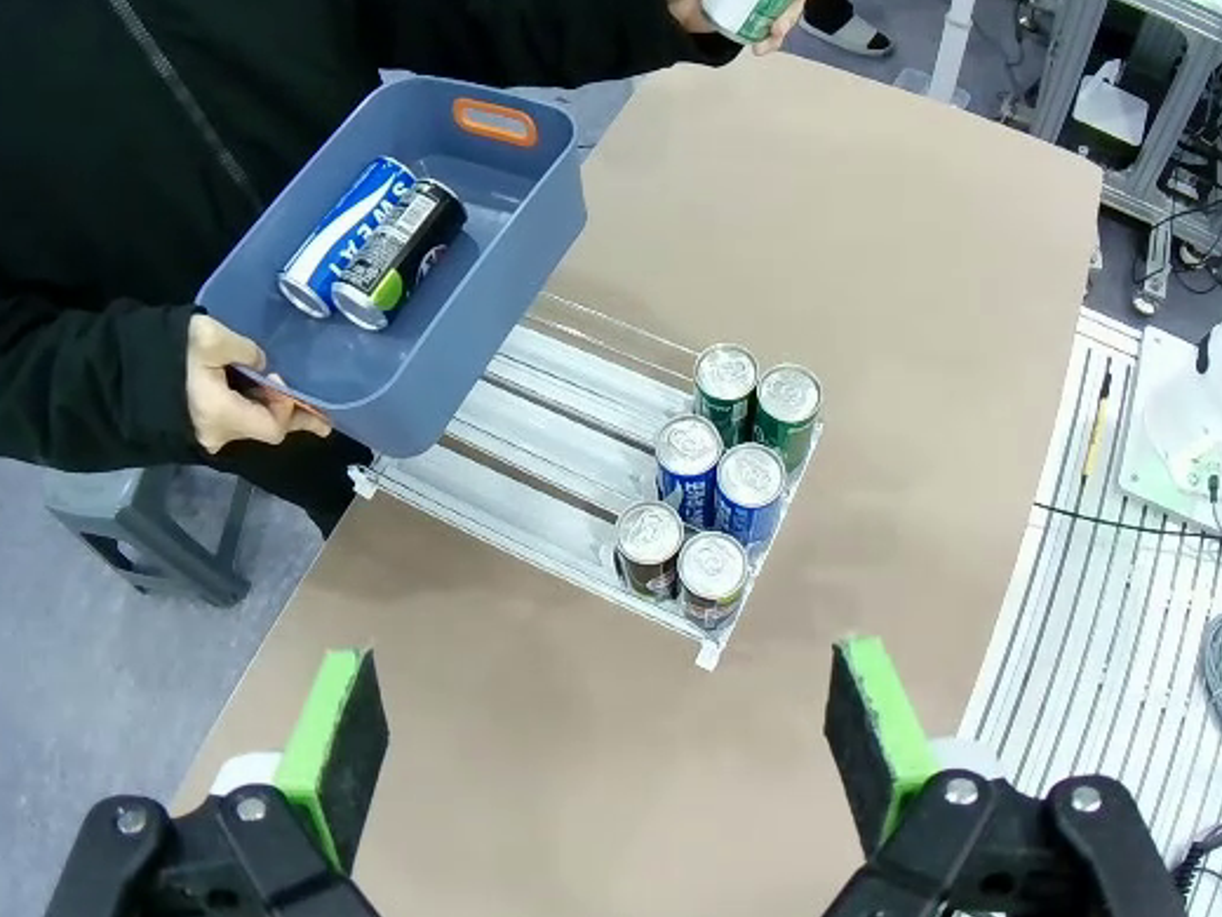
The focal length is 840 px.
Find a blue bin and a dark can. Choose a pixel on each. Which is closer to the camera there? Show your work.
Blue bin: pixel (393, 389), depth ≈ 52.0 cm
Dark can: pixel (412, 238), depth ≈ 60.4 cm
Depths: 52.0 < 60.4
Answer: blue bin
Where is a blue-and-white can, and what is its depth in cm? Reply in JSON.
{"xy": [372, 201], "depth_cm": 62.2}
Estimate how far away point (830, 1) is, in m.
2.245
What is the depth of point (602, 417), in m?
0.809
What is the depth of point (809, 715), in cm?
66.7
